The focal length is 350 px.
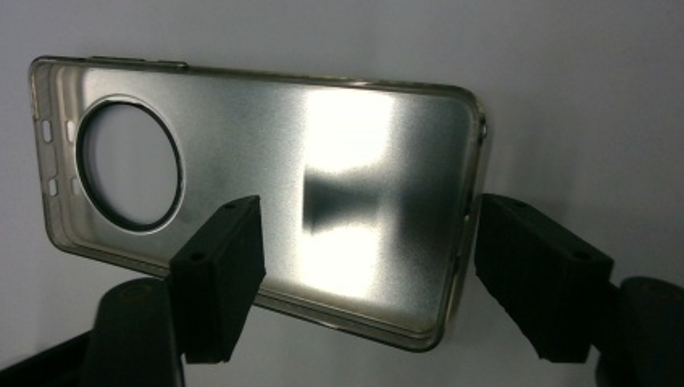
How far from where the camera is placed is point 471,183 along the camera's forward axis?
0.10 meters

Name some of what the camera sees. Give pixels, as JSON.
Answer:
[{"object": "grey phone case", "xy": [266, 202]}]

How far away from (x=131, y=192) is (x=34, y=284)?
0.329 feet

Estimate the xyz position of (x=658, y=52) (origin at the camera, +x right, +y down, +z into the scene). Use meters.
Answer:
(0.075, -0.033, 0.082)

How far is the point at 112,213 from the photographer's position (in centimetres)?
15.8

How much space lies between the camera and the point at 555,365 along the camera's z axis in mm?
93

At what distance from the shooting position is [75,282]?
6.99 inches

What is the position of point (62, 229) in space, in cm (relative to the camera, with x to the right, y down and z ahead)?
(-13.6, 1.7, 16.9)

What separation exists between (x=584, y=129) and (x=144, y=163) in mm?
155

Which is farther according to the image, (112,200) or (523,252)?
(112,200)

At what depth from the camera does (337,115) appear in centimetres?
11.2

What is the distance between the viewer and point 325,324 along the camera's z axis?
0.13m

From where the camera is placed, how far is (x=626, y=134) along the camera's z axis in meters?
0.09

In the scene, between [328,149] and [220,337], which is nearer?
[220,337]

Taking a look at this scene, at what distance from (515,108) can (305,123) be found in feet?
0.21

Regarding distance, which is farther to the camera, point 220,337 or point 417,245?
point 417,245

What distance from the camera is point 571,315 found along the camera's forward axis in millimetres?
64

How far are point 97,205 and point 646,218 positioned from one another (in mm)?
200
